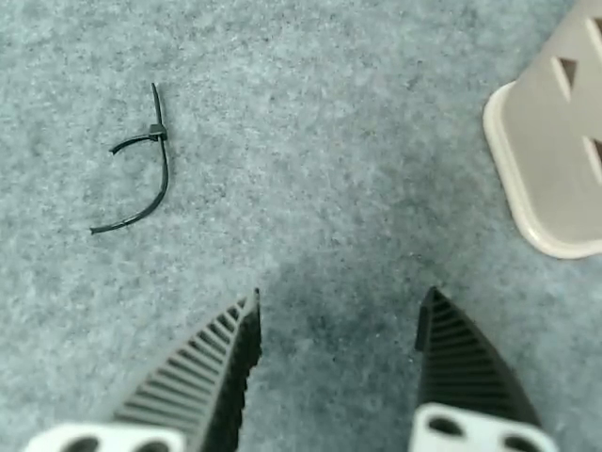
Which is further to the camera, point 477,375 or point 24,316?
point 24,316

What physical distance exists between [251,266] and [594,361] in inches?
5.02

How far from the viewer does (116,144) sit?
0.540 ft

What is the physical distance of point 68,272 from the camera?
0.152 meters

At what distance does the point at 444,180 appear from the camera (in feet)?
0.540

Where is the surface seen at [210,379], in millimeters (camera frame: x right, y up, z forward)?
(-19, -33, 92)

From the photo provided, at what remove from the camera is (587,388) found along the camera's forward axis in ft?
0.492

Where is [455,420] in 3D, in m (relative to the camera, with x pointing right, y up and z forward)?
(0.027, -0.034, 0.075)

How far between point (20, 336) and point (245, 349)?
0.294 ft

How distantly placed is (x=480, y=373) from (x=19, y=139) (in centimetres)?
17.6

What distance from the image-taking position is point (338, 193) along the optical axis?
16.3 cm

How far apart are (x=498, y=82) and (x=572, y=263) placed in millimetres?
77

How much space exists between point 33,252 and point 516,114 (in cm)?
18.2

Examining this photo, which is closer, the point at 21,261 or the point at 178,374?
the point at 178,374

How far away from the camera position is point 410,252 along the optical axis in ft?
0.516

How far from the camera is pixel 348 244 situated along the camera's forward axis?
0.158 metres

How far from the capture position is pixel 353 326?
151 mm

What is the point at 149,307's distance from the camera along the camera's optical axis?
15.0cm

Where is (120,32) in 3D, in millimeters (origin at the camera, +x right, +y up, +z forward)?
(-74, 80, 177)

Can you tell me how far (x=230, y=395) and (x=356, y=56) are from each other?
0.459 ft

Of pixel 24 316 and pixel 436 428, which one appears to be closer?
pixel 436 428
